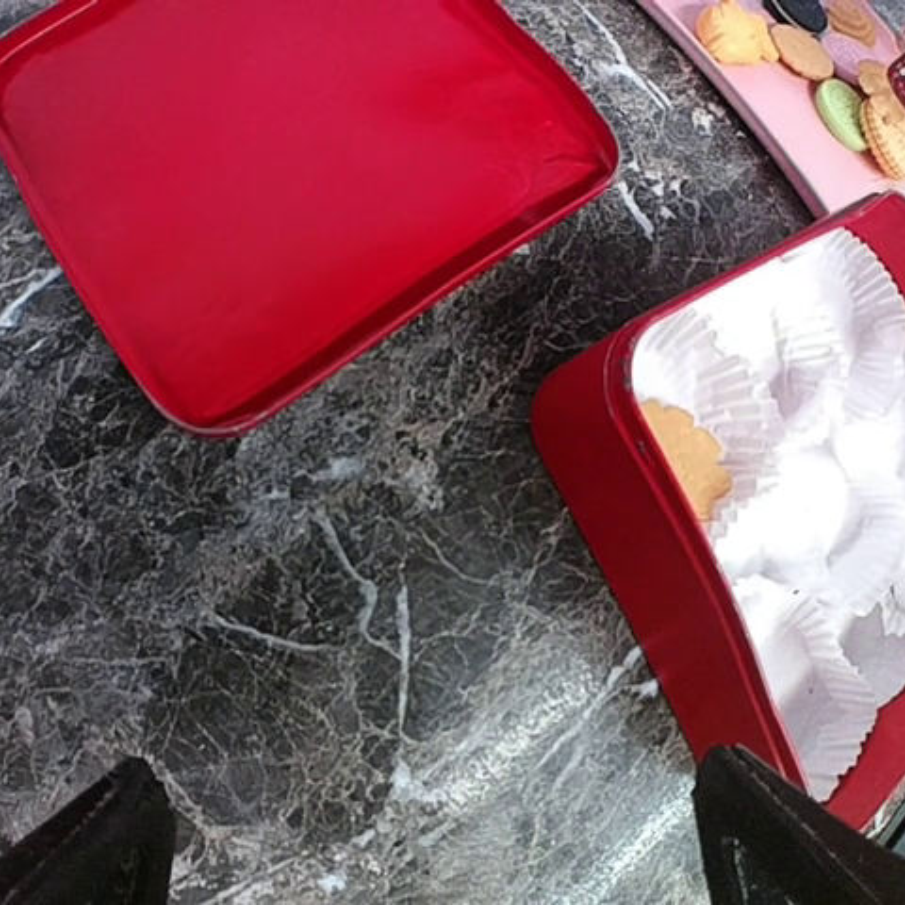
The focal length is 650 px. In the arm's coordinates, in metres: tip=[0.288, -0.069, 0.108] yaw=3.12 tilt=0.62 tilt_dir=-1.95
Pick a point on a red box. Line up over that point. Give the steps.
Red box: at (602, 457)
Going straight down, the gripper lands at: (358, 686)
Error right in the picture ≈ 0.062 m
Error up in the picture ≈ 0.064 m
Picture right, in the arm's axes = (cos(yaw), sin(yaw)) = (cos(3.12), sin(3.12)) = (-1.000, 0.022)
Picture up, in the arm's axes = (-sin(yaw), cos(yaw)) = (-0.022, -1.000)
Move = error right × picture right + error up × picture up = 0.062 × (-1.000, 0.022) + 0.064 × (-0.022, -1.000) = (-0.063, -0.063) m
New position = tip + move = (0.288, -0.069) + (-0.063, -0.063) = (0.225, -0.132) m
Length of the move = √((-0.063)² + (-0.063)²) = 0.089 m
Lined up before the move (within 0.02 m)? 0.089 ≥ 0.02, so no
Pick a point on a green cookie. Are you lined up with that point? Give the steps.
Green cookie: at (838, 102)
Going straight down, the gripper lands at: (358, 686)
Error right in the picture ≈ 0.248 m
Error up in the picture ≈ 0.262 m
Picture right, in the arm's axes = (cos(yaw), sin(yaw)) = (cos(3.12), sin(3.12)) = (-1.000, 0.022)
Picture up, in the arm's axes = (-sin(yaw), cos(yaw)) = (-0.022, -1.000)
Move = error right × picture right + error up × picture up = 0.248 × (-1.000, 0.022) + 0.262 × (-0.022, -1.000) = (-0.254, -0.257) m
New position = tip + move = (0.288, -0.069) + (-0.254, -0.257) = (0.034, -0.326) m
Length of the move = √((-0.254)² + (-0.257)²) = 0.361 m
Lined up (within 0.02 m)? 0.361 ≥ 0.02, so no
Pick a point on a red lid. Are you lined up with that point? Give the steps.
Red lid: at (259, 180)
Going straight down, the gripper lands at: (358, 686)
Error right in the picture ≈ -0.033 m
Error up in the picture ≈ 0.160 m
Picture right, in the arm's axes = (cos(yaw), sin(yaw)) = (cos(3.12), sin(3.12)) = (-1.000, 0.022)
Picture up, in the arm's axes = (-sin(yaw), cos(yaw)) = (-0.022, -1.000)
Move = error right × picture right + error up × picture up = -0.033 × (-1.000, 0.022) + 0.160 × (-0.022, -1.000) = (0.029, -0.161) m
New position = tip + move = (0.288, -0.069) + (0.029, -0.161) = (0.317, -0.230) m
Length of the move = √(0.029² + (-0.161)²) = 0.164 m
Lined up (within 0.02 m)? 0.164 ≥ 0.02, so no
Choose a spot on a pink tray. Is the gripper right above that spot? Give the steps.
Pink tray: at (834, 178)
Going straight down, the gripper lands at: (358, 686)
Error right in the picture ≈ 0.232 m
Error up in the picture ≈ 0.213 m
Picture right, in the arm's axes = (cos(yaw), sin(yaw)) = (cos(3.12), sin(3.12)) = (-1.000, 0.022)
Picture up, in the arm's axes = (-sin(yaw), cos(yaw)) = (-0.022, -1.000)
Move = error right × picture right + error up × picture up = 0.232 × (-1.000, 0.022) + 0.213 × (-0.022, -1.000) = (-0.237, -0.208) m
New position = tip + move = (0.288, -0.069) + (-0.237, -0.208) = (0.051, -0.277) m
Length of the move = √((-0.237)² + (-0.208)²) = 0.315 m
Lined up (within 0.02 m)? 0.315 ≥ 0.02, so no
